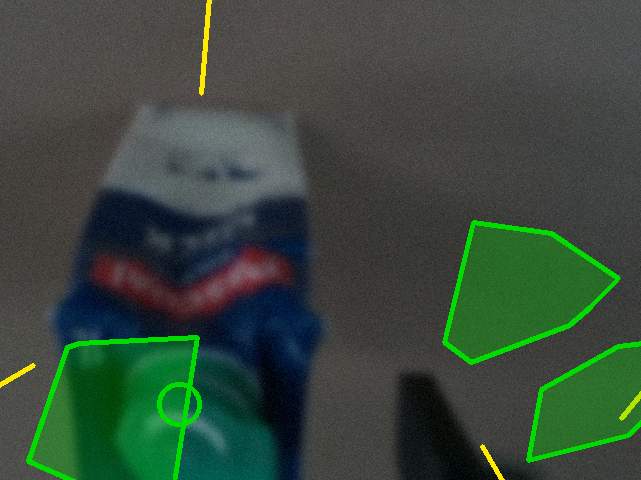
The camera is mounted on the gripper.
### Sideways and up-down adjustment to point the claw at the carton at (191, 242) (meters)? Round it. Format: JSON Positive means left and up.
{"left_m": 0.00, "up_m": 0.03}

